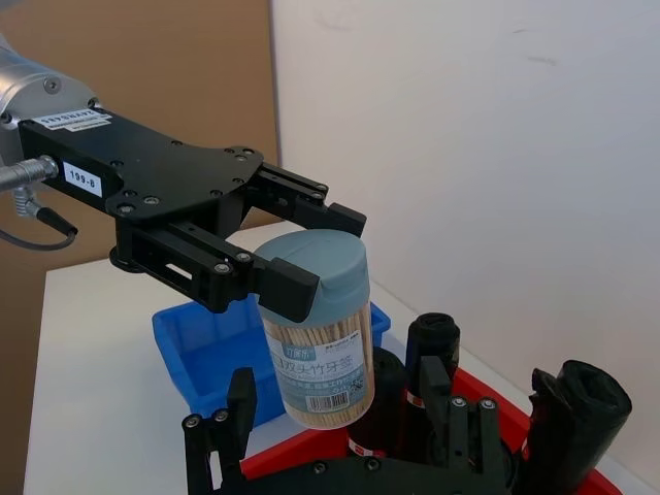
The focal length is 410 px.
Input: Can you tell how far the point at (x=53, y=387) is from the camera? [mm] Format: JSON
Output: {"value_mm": 483}
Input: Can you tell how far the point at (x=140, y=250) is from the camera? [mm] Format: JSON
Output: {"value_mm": 146}
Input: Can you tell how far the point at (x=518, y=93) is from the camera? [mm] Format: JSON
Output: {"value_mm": 395}
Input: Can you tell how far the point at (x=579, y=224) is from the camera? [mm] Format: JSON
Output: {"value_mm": 375}
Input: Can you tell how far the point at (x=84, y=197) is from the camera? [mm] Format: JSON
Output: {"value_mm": 177}
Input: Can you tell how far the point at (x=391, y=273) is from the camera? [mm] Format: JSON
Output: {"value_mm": 664}
